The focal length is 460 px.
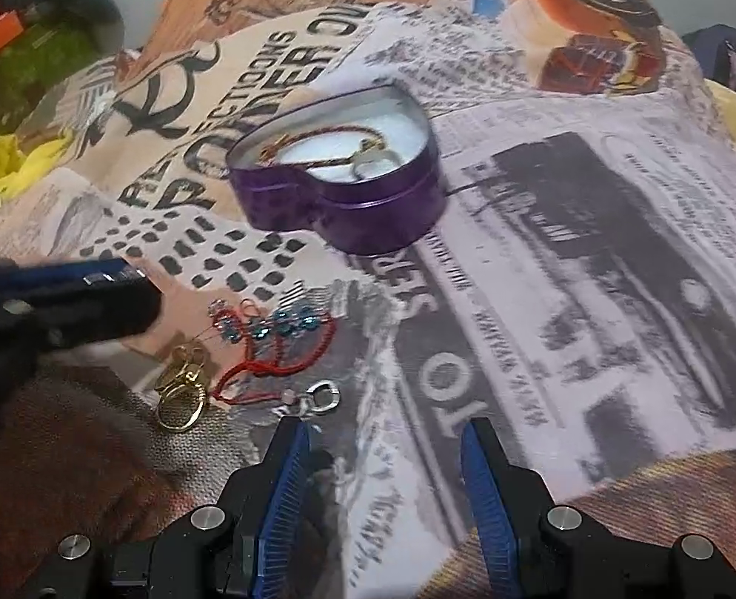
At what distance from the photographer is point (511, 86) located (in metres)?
0.29

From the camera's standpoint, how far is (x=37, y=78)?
112.0cm

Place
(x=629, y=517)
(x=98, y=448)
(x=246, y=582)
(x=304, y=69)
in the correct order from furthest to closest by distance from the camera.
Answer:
1. (x=304, y=69)
2. (x=98, y=448)
3. (x=629, y=517)
4. (x=246, y=582)

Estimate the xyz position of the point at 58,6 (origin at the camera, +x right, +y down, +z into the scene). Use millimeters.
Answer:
(-1077, -1029, 1066)

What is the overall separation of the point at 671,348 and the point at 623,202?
81 mm

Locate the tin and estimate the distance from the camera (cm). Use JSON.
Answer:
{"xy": [365, 200], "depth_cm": 16.9}

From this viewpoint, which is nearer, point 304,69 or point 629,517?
point 629,517

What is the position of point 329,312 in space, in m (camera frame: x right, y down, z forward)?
(-0.014, 0.005, 0.166)

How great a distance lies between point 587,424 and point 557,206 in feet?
0.34

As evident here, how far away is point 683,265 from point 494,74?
20.5cm

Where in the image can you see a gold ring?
(184, 396)

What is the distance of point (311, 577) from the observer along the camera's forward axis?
104 mm

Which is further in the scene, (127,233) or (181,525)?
(127,233)

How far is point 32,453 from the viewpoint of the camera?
0.412ft

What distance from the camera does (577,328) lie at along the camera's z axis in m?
0.14

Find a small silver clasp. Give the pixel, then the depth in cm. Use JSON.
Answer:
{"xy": [324, 398], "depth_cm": 14.4}

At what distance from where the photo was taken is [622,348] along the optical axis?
133mm

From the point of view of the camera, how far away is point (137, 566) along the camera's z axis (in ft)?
0.21

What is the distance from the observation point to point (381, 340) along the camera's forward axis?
15.3cm

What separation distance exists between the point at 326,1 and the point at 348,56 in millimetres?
291
